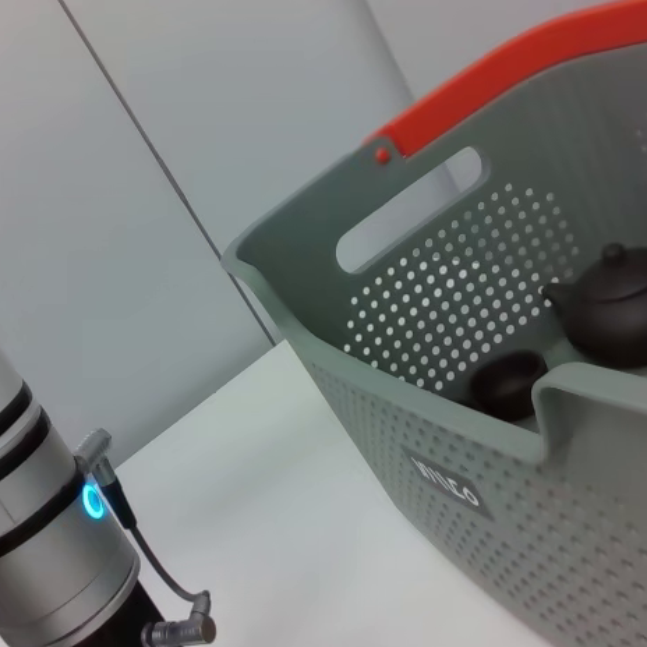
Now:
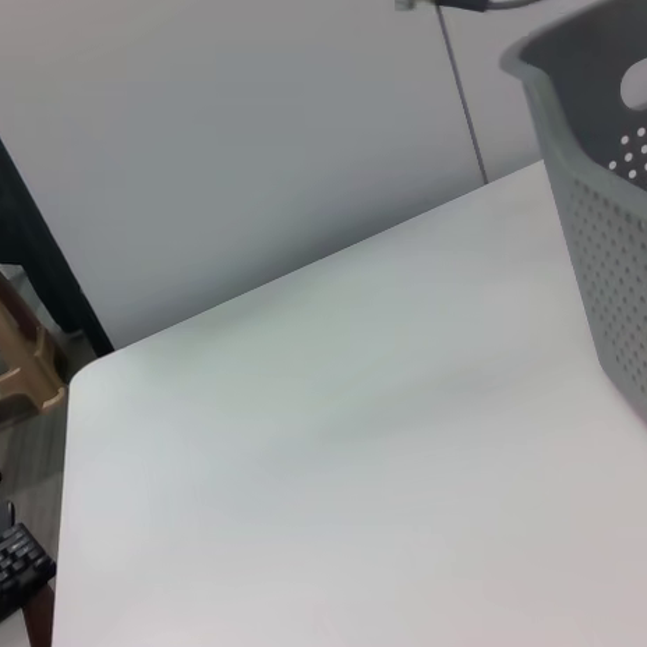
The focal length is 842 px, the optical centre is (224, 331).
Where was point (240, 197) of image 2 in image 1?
[47, 409]
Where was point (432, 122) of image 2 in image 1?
[212, 301]
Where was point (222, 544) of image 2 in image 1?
out of view
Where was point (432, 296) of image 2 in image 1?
[245, 467]
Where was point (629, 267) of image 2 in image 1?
[371, 425]
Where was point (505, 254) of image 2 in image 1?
[301, 411]
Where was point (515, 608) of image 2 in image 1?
out of view
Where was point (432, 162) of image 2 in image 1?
[223, 336]
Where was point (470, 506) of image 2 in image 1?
out of view
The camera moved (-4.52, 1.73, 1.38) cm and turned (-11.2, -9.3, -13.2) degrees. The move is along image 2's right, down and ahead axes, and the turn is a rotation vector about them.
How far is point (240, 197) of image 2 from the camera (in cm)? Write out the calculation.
In image 1: (47, 409)
Lens distortion: small
Corrected for the turn = (47, 409) rotated by (11.2, 9.3, 13.2) degrees = (191, 219)
Shift in x = 191 − 240 = -49 px
Pixels from centre = 191 − 224 = -33 px
Depth = (focal length × move right − pixels from centre × move ahead) ÷ shift = (842 × (-4.52) − (-33) × 1.38) ÷ (-49) = (-3805.84 − (-45.54)) ÷ (-49) = -3760.3 ÷ (-49) = 76.7 cm
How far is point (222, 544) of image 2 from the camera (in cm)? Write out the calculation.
In image 1: out of view, so can't triangulate
Depth by eye ≈ 49.5 cm
